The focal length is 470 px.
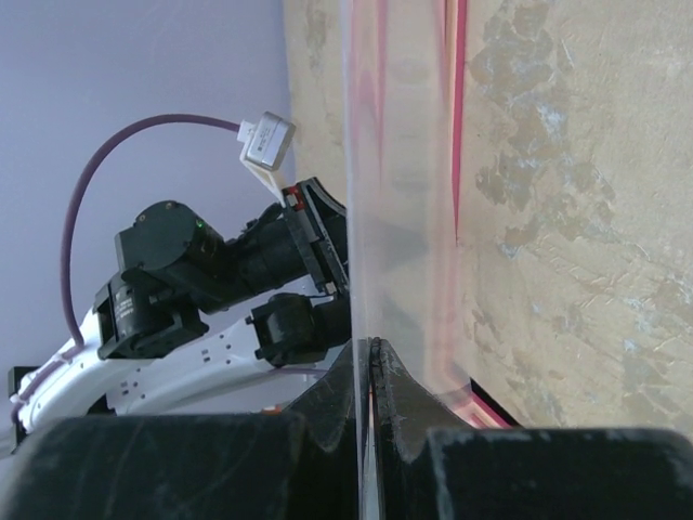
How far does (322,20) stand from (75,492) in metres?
0.644

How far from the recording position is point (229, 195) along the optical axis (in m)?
0.817

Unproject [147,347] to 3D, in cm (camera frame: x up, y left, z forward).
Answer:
(-7.5, 17.1, 41.4)

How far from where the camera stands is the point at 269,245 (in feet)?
1.331

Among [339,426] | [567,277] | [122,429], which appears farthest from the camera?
[567,277]

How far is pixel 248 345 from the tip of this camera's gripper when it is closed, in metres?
0.454

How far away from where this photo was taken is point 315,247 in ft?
1.310

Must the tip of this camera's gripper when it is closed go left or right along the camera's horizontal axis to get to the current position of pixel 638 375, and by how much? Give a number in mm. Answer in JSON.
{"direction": "right", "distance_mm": 162}

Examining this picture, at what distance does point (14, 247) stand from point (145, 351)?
0.448 metres

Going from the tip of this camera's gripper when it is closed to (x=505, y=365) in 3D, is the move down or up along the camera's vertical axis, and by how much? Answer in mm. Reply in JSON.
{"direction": "down", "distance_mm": 59}

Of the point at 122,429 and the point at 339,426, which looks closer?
the point at 122,429

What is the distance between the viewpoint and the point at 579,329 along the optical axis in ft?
0.973

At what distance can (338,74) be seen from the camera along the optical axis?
578mm

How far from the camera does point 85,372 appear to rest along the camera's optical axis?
44.7 cm

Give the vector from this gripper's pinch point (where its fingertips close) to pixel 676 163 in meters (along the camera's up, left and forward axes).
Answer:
(0.076, -0.153, 0.071)

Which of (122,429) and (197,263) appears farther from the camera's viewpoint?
(197,263)

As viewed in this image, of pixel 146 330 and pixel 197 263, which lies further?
pixel 146 330

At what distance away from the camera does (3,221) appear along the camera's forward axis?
708 mm

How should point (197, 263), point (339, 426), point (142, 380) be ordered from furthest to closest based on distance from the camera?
point (142, 380) > point (197, 263) > point (339, 426)

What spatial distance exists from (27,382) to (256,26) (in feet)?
1.873

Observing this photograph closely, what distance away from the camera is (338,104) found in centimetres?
59.9

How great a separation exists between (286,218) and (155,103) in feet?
1.480

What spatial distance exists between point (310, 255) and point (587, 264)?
0.694 feet

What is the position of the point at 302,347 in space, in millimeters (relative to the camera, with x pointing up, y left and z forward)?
(-107, 53, 582)

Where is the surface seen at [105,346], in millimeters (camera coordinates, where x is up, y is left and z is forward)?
(-75, 210, 422)

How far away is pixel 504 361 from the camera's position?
1.243 feet

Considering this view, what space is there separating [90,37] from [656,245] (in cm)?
72.9
